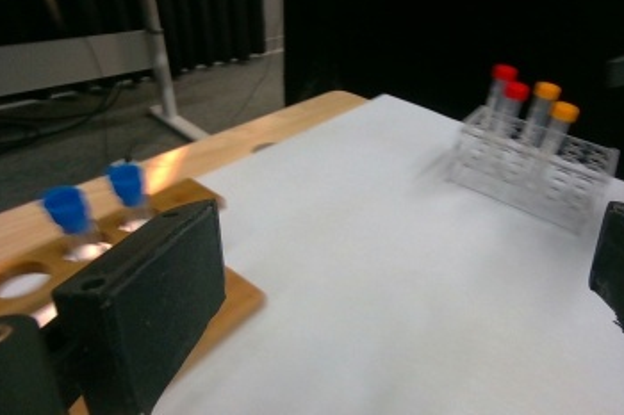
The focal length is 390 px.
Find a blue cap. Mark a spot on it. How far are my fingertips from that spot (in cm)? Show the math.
Where the fingertips would meet: pixel (403, 227), depth ≈ 11.4 cm
Blue cap: pixel (65, 205), depth ≈ 17.7 cm
Ahead = object depth − fingertip depth = 17.7 − 11.4 = 6.3 cm
Right of the fingertips ≈ -15.0 cm
Down from the fingertips ≈ -0.6 cm
Total distance = √(ahead² + right² + down²) = √(6.3² + (-15.0)² + (-0.6)²) = 16.3 cm
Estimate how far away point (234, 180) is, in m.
0.410
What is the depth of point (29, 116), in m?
1.627
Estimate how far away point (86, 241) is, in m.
0.194
